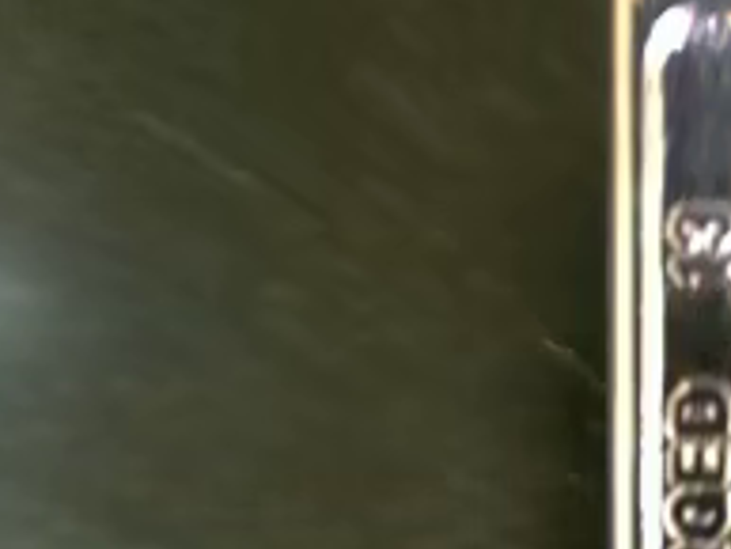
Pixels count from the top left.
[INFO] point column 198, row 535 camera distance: 5.8 in
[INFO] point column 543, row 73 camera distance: 5.1 in
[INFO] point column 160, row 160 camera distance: 5.7 in
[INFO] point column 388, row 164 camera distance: 5.3 in
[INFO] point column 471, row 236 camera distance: 5.2 in
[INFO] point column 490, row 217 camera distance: 5.2 in
